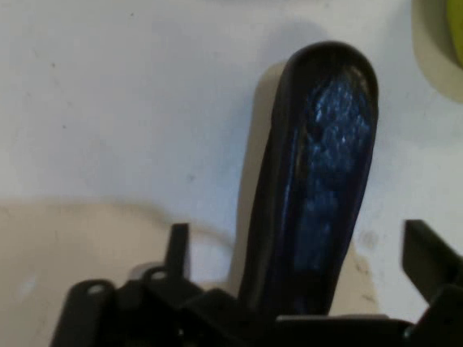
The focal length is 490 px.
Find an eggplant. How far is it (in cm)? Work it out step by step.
Position in the image: (310, 189)
Edges: (261, 170), (364, 191)
Apparent size = sqrt((364 - 261)^2 + (191 - 170)^2) = 105 px
Real size ≈ 4.4 cm
Depth = focal length * real size / apparent size = 490 * 4.4 / 105 = 20.5 cm
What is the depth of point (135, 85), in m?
0.229
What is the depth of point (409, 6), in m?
0.249
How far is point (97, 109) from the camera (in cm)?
22.6
